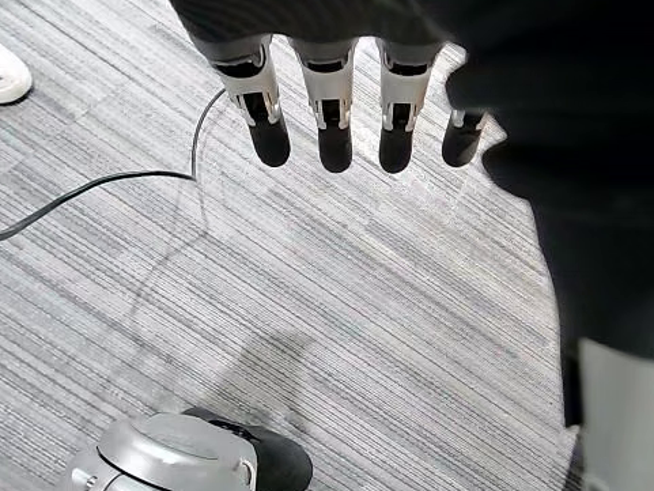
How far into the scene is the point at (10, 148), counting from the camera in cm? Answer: around 59.5 cm
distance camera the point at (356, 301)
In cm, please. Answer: around 63.8 cm
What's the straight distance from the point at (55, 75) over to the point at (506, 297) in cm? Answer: around 81.3 cm
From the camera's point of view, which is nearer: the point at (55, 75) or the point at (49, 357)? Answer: the point at (49, 357)
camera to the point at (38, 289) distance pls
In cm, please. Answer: around 54.4 cm
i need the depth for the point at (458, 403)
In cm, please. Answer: around 62.0 cm
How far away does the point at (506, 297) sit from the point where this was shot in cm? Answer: around 71.0 cm
